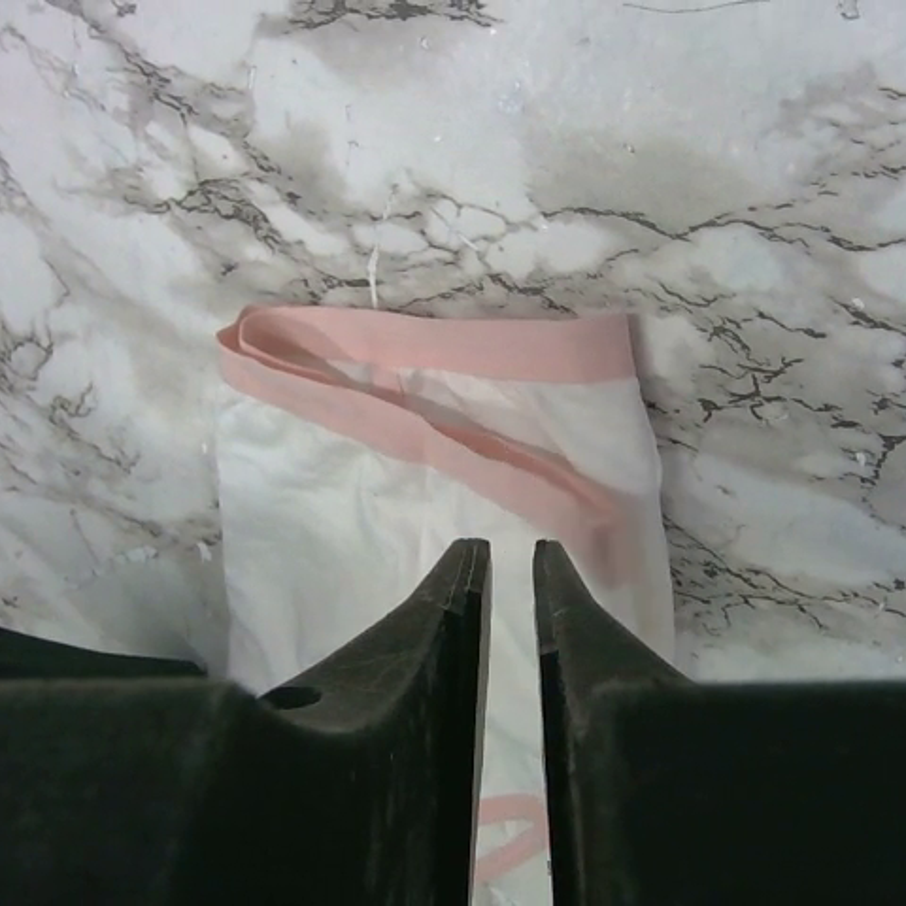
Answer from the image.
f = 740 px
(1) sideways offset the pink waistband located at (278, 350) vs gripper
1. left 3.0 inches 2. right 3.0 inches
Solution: 1. left 3.0 inches
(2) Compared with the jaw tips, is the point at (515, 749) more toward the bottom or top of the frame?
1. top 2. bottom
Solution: 2. bottom
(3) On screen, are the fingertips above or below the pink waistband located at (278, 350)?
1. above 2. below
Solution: 2. below
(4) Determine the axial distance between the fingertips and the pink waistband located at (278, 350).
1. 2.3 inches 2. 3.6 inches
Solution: 2. 3.6 inches
